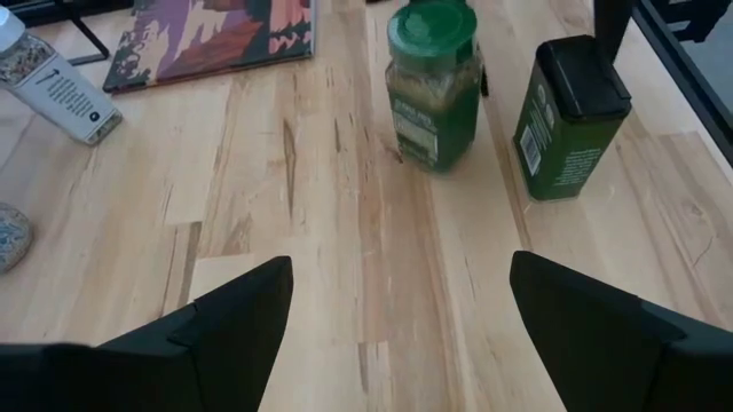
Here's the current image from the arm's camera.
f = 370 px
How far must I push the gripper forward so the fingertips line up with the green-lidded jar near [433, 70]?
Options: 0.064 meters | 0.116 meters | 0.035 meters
0.116 meters
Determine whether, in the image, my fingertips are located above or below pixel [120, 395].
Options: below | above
above
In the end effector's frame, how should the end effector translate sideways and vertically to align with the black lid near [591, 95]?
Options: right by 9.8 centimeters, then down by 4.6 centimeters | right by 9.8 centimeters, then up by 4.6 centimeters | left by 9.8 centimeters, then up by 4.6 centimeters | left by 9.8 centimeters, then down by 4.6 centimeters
right by 9.8 centimeters, then up by 4.6 centimeters
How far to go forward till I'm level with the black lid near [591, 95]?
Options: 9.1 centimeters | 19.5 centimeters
9.1 centimeters
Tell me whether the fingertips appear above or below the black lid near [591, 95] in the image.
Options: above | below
below
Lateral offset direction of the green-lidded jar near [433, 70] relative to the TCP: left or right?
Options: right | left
right
